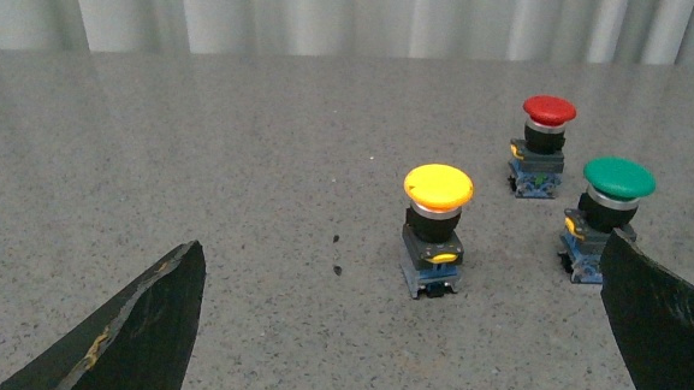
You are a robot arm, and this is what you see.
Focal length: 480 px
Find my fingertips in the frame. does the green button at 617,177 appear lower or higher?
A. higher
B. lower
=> A
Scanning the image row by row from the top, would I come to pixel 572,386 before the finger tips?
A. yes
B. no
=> B
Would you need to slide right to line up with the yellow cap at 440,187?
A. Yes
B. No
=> A
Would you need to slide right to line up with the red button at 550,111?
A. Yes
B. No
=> A
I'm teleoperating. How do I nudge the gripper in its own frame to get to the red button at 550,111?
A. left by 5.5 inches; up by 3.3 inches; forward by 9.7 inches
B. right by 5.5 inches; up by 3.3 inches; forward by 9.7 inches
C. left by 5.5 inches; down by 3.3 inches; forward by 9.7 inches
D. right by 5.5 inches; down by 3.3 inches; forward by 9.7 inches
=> D
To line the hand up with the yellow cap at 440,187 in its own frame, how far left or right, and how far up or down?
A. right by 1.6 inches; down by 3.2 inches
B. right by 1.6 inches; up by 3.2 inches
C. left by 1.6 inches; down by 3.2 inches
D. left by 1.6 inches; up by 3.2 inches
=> A
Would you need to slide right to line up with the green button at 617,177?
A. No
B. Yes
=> B
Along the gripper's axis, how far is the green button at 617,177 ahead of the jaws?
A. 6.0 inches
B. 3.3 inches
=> A
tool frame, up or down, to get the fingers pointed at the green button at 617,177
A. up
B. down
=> B
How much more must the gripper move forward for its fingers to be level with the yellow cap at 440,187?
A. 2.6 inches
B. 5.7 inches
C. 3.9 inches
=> B
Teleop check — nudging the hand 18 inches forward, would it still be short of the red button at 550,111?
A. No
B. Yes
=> A
